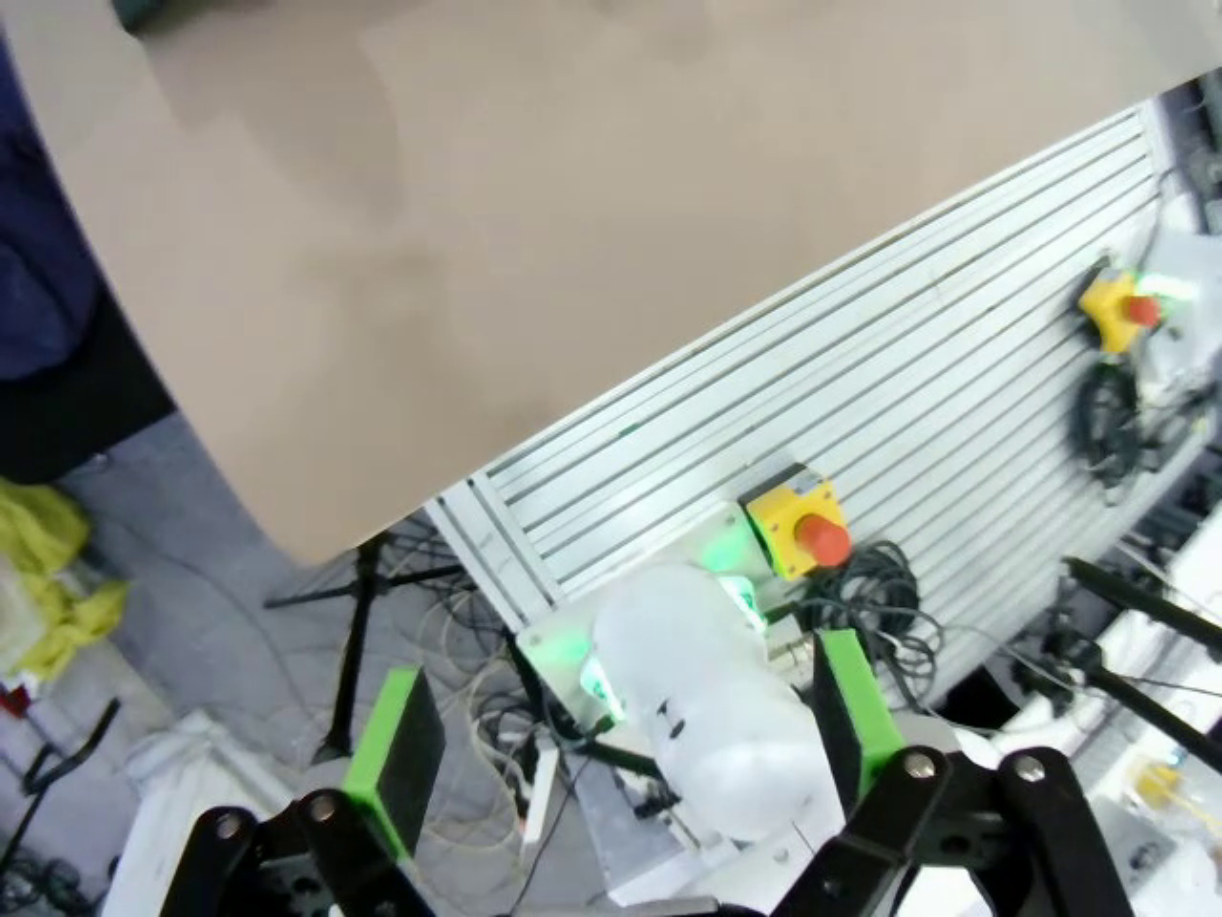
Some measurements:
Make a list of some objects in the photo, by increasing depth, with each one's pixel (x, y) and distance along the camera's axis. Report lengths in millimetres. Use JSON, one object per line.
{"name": "black coiled cable", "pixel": [875, 595], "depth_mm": 709}
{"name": "black coiled cable", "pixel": [1108, 434], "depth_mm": 730}
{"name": "black tripod", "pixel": [1068, 646], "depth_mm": 736}
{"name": "black tripod", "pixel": [369, 583], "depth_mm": 978}
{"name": "yellow cloth", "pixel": [41, 530], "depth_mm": 994}

